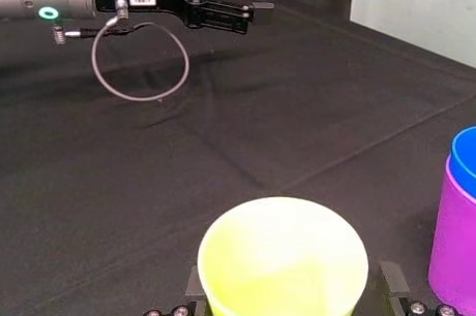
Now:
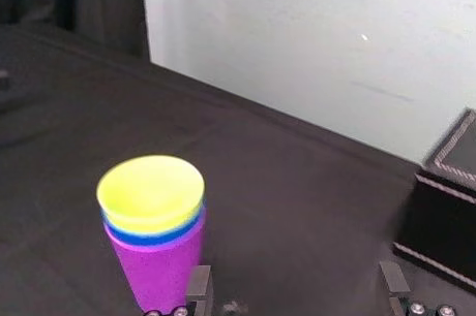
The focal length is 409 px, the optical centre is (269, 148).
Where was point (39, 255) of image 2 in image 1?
hidden
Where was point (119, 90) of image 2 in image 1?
[341, 50]
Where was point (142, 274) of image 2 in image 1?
out of view
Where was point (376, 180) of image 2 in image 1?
out of view
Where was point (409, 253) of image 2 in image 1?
out of view
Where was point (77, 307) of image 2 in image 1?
hidden
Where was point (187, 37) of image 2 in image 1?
[383, 11]
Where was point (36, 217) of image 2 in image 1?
[286, 165]
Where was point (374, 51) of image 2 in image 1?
out of view
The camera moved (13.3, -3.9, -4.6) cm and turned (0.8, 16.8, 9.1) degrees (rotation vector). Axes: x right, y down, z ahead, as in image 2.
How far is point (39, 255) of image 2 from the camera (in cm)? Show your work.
Match in image 1: hidden, so can't triangulate
Depth: about 33.4 cm
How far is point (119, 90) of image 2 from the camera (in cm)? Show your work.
Match in image 1: (341, 50)
Lens distortion: small
Without the rotation = (341, 50) rotated by (-0.8, -16.8, -9.1) degrees = (205, 56)
Disparity in x = 205 - 119 = 86 px
Pixels from centre = 205 - 269 = -64 px
Depth = (focal length * move right - pixels from centre * move ahead) / disparity = (409 * 13.3 - (-64) * (-4.6)) / 86 = (5439.7 - 294.4) / 86 = 5145.3 / 86 = 59.8 cm
